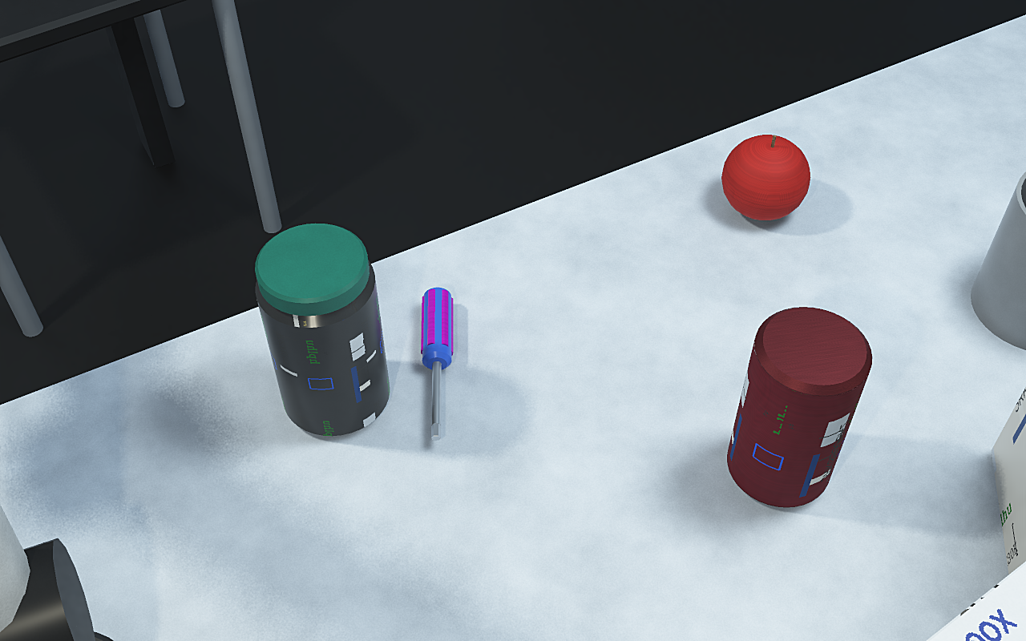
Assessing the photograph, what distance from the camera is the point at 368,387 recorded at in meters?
0.724

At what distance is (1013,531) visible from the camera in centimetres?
68.1

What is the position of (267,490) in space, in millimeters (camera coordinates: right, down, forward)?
(-157, 109, 721)

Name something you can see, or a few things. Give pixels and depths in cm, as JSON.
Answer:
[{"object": "screwdriver", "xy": [437, 344], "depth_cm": 77.5}, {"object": "jar", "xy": [323, 328], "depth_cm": 66.4}]

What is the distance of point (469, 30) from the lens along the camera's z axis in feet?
6.963

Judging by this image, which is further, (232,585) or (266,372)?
(266,372)

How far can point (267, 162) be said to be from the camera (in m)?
1.669

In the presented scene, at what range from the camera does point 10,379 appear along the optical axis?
156.8 cm

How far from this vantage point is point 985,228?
0.880 m

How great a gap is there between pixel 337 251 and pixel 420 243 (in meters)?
1.074

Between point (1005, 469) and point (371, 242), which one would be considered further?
point (371, 242)

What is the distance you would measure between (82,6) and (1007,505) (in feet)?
3.822

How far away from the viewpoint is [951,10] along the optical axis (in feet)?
7.104

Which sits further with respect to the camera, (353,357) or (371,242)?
(371,242)

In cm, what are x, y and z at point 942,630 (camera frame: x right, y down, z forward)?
(13.9, 10.0, 36.6)

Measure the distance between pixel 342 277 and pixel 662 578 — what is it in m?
0.262

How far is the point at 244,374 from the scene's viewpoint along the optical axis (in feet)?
2.575

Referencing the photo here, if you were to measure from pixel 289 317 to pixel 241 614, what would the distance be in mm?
177
